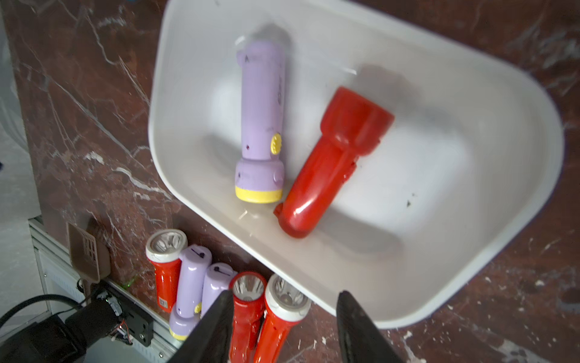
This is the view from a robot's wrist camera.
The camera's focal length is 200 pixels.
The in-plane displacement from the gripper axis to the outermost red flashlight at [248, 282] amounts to 4.2 cm left and 11.8 cm down.
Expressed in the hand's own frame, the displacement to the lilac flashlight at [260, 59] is 1.9 cm left, 9.6 cm up and 11.8 cm forward.
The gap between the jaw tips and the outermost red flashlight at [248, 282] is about 16.3 cm.
